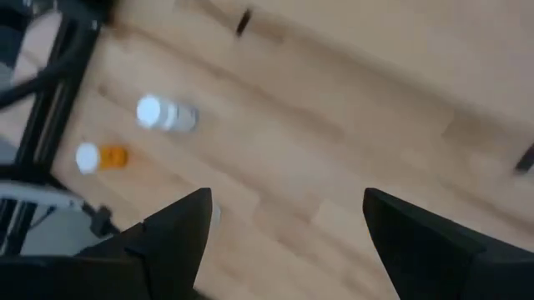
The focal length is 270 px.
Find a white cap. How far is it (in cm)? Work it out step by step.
Pixel: (88, 153)
Edge pixels: (88, 142), (88, 173)
Apparent span = 173 - 142 = 31 px
Actual span ≈ 4.9 cm
Depth = focal length · actual span / apparent span = 270 · 4.9 / 31 = 42.7 cm
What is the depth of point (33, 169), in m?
0.523
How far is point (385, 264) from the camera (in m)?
0.091
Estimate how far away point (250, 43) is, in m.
0.404
